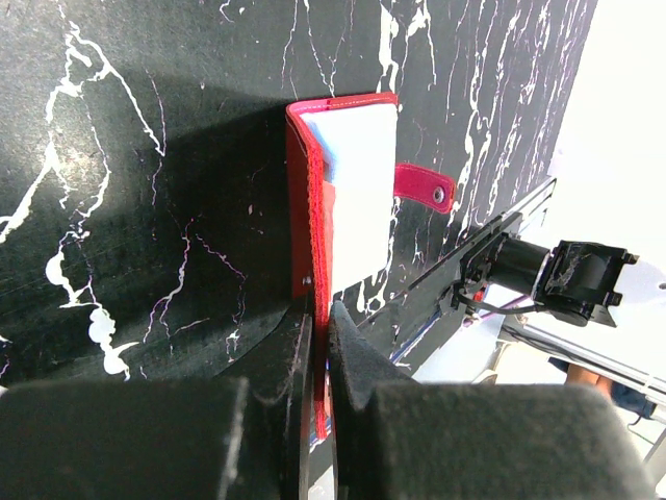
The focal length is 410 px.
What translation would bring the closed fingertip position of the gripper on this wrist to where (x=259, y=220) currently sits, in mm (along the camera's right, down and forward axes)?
(-27, -33, 28)

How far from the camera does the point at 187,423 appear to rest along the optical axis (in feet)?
0.104

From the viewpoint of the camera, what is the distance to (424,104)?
0.850ft

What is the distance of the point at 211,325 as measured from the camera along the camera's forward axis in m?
0.175

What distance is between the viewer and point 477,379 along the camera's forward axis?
29.52 inches

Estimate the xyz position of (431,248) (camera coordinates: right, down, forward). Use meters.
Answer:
(0.091, -0.004, 0.352)

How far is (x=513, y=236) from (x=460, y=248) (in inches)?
7.02

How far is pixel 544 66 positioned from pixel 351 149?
0.378 metres

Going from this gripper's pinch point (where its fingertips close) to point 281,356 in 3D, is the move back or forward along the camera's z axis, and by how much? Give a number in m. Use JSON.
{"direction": "back", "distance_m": 0.060}

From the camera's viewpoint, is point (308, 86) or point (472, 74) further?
point (472, 74)

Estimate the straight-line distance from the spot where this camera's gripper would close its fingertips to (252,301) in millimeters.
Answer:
53

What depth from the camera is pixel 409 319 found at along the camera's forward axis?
1.217ft

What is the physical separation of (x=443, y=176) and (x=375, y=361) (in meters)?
0.156

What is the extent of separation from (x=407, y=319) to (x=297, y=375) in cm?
30.3

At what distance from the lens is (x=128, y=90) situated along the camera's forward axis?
0.117 metres

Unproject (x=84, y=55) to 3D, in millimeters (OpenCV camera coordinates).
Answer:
(-63, -52, 106)

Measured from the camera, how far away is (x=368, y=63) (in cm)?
20.1

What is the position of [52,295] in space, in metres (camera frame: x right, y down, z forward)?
(-0.081, 0.013, 0.119)

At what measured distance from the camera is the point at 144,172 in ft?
0.423

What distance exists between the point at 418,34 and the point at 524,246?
0.340 m

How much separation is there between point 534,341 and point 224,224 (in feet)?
2.602

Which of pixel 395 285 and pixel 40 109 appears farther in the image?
pixel 395 285

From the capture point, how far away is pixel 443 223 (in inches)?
14.02

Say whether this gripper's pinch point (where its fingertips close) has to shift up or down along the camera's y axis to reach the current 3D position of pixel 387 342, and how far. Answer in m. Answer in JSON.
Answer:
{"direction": "down", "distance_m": 0.057}

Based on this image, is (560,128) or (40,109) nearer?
(40,109)

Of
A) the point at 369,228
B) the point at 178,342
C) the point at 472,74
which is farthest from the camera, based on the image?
the point at 472,74

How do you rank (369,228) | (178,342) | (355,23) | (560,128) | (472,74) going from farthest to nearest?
(560,128), (472,74), (369,228), (355,23), (178,342)
